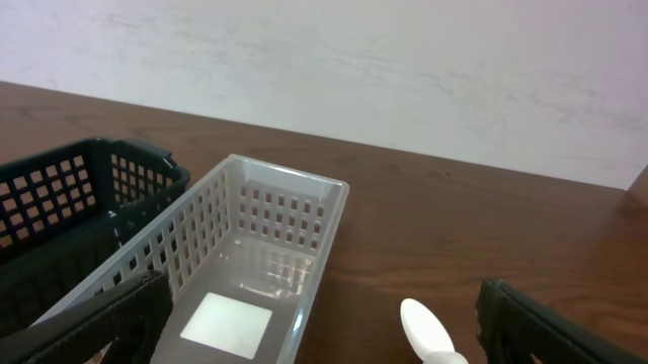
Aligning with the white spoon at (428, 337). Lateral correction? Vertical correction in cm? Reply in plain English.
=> Move the gripper 9.0 cm right and 16.4 cm down.
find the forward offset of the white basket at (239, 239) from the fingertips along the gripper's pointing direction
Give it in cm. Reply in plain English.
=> 22.2 cm ahead.
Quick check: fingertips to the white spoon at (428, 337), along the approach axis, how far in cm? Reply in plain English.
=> 12.5 cm along the approach axis.
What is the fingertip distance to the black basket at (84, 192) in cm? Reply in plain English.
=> It measures 34.1 cm.
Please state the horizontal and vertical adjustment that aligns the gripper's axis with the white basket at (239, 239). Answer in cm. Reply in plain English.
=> The sideways and vertical offset from the gripper's axis to the white basket at (239, 239) is 8.9 cm left and 13.2 cm down.
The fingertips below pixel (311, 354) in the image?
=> No.
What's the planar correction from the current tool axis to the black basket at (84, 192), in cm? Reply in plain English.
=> In the gripper's own frame, pointing the fingers straight at the black basket at (84, 192) calls for a shift of 24.4 cm left and 7.9 cm down.
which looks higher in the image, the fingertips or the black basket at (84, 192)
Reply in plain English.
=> The black basket at (84, 192) is higher in the image.
